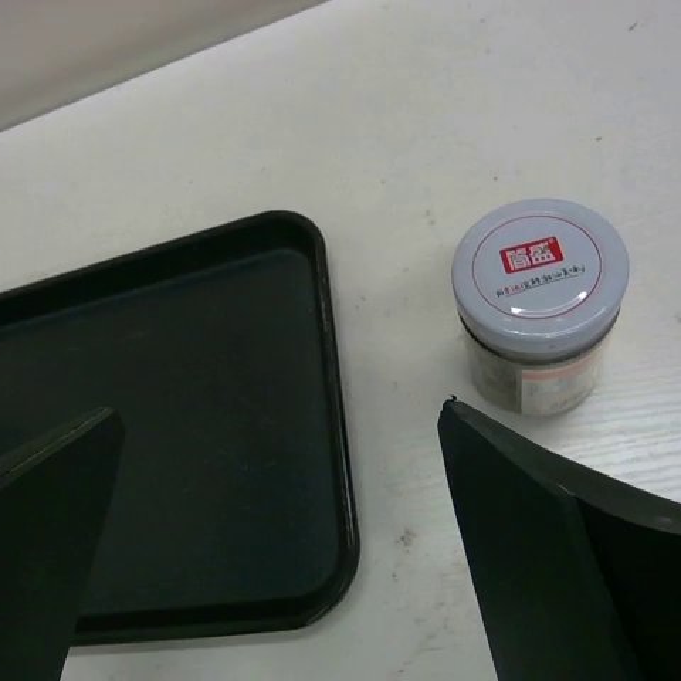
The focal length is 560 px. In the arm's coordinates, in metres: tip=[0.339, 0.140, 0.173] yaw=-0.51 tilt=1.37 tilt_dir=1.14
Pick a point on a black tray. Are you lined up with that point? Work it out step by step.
Black tray: pixel (199, 334)
Where the gripper would land, going straight down: (401, 518)
Offset right in the image ~ -0.120 m
Offset up in the image ~ 0.126 m
Image right, in the arm's axes = (cos(yaw), sin(yaw)) = (cos(-0.51), sin(-0.51)) = (0.873, -0.488)
Image up, in the arm's axes = (-sin(yaw), cos(yaw)) = (0.488, 0.873)
Move = offset right * image right + offset up * image up = -0.120 * (0.873, -0.488) + 0.126 * (0.488, 0.873) = (-0.043, 0.169) m
Target = tip + move = (0.339, 0.140) + (-0.043, 0.169) = (0.296, 0.309) m
Length of the move = sqrt((-0.043)**2 + 0.169**2) = 0.174 m
Lined up (within 0.02 m)? 0.174 >= 0.02, so no
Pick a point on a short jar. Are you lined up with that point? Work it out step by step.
Short jar: pixel (542, 263)
Where the gripper would land, going straight down: (401, 518)
Offset right in the image ~ 0.080 m
Offset up in the image ~ 0.069 m
Image right, in the arm's axes = (cos(yaw), sin(yaw)) = (cos(-0.51), sin(-0.51)) = (0.873, -0.488)
Image up, in the arm's axes = (-sin(yaw), cos(yaw)) = (0.488, 0.873)
Move = offset right * image right + offset up * image up = 0.080 * (0.873, -0.488) + 0.069 * (0.488, 0.873) = (0.104, 0.021) m
Target = tip + move = (0.339, 0.140) + (0.104, 0.021) = (0.443, 0.161) m
Length of the move = sqrt(0.104**2 + 0.021**2) = 0.106 m
Lined up (within 0.02 m)? 0.106 >= 0.02, so no
